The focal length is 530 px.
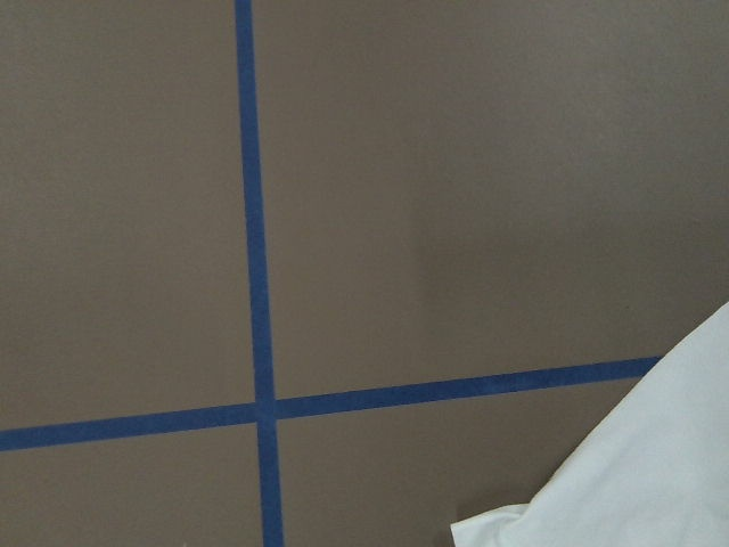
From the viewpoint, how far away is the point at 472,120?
1.032 ft

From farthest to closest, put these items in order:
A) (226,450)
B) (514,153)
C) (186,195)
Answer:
(514,153) → (186,195) → (226,450)

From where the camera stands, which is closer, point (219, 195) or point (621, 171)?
point (219, 195)

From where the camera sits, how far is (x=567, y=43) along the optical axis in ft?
1.084

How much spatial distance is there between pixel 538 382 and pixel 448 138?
0.484 feet

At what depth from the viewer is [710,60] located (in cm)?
33.6

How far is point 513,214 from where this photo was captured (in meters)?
0.305

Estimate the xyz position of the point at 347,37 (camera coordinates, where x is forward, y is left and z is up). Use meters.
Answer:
(0.319, 0.010, 0.144)

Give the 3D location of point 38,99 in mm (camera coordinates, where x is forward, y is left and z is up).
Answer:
(295, 183, 99)

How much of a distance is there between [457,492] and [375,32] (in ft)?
0.875

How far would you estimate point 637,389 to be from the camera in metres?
0.288

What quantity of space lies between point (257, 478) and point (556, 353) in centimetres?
17.1

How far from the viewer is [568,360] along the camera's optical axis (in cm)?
29.1

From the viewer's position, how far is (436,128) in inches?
12.27

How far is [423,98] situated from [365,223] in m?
0.086

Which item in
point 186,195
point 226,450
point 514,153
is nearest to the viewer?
point 226,450

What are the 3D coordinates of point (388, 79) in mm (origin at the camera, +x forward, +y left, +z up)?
(315, -14, 118)

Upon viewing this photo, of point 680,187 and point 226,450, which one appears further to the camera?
point 680,187

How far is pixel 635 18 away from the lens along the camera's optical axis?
0.338 meters

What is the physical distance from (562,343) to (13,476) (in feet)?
0.950

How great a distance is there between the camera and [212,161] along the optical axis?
0.297m

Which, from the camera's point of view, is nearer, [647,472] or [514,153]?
[647,472]

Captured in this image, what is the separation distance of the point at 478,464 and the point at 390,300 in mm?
97
